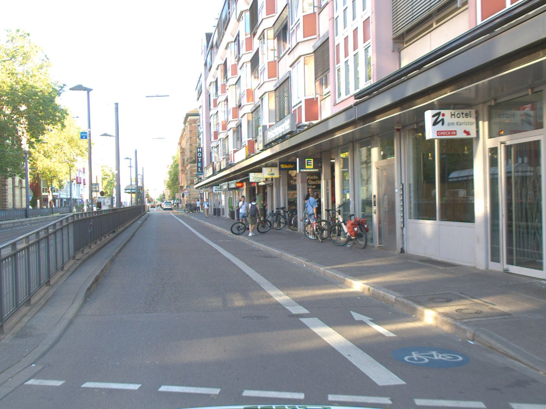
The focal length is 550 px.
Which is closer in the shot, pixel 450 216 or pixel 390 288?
pixel 390 288

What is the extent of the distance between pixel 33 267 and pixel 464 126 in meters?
7.72

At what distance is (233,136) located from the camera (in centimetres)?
4098

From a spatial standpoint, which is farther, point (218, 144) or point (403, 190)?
point (218, 144)

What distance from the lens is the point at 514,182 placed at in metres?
9.66

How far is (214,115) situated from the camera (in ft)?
177

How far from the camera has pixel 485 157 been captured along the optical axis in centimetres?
1026

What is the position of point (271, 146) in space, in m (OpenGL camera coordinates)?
(-0.09, 2.53, -25.00)

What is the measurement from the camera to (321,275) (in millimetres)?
11552

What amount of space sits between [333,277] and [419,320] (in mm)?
4037

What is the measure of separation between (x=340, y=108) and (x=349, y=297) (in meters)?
8.15

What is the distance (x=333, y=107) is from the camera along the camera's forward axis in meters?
16.6

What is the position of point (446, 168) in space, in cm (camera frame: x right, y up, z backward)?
(429, 86, -1374)

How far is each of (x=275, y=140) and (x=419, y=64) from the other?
1289 centimetres

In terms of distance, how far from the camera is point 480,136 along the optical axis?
10392 millimetres

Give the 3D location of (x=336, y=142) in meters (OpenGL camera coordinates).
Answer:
(2.13, 1.97, -18.48)

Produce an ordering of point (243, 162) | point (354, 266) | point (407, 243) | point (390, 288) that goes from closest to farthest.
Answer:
point (390, 288) → point (354, 266) → point (407, 243) → point (243, 162)

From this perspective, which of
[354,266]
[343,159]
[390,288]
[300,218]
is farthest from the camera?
[300,218]

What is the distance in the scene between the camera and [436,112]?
1191 centimetres

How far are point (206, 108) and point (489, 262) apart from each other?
51.8 metres

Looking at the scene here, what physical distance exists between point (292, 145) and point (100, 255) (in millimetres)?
8188

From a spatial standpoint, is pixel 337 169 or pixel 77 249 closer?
pixel 77 249

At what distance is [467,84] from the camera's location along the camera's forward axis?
9.07m
